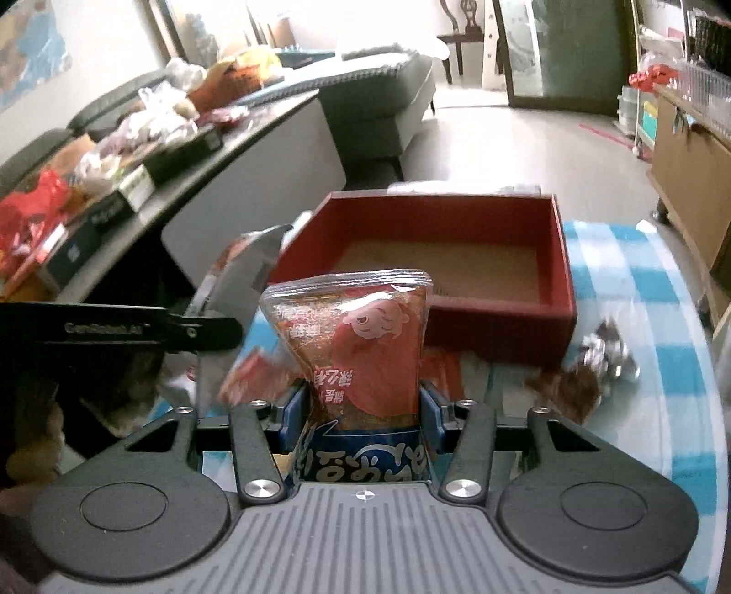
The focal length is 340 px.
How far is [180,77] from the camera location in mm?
927

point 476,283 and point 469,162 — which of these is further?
point 469,162

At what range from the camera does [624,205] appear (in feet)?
2.519

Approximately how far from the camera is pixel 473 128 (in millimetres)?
1371

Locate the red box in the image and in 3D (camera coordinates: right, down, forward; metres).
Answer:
(559, 256), at (0.181, -0.048, 0.275)

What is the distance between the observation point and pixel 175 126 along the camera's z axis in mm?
685

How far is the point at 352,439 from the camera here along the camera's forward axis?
0.382 feet

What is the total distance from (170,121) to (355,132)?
542 mm

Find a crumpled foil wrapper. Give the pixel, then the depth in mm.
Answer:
(607, 352), 232 mm

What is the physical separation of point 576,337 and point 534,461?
0.263 meters

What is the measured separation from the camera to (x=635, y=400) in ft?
0.700

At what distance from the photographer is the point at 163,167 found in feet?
1.727

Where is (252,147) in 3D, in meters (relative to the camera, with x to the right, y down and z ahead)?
(-0.214, -0.313, 0.585)

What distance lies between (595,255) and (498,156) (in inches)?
37.93

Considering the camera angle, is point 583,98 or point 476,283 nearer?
point 476,283

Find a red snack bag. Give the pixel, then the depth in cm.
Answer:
(361,347), 13.1 cm

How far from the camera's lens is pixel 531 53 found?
129.8 centimetres

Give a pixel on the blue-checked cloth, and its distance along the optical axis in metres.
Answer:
[653, 293], 0.273 metres

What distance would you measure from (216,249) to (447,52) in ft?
4.116

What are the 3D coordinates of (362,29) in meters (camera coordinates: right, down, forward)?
(-0.004, -1.199, 1.100)

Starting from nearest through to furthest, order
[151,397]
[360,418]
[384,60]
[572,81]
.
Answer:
[360,418] < [151,397] < [384,60] < [572,81]
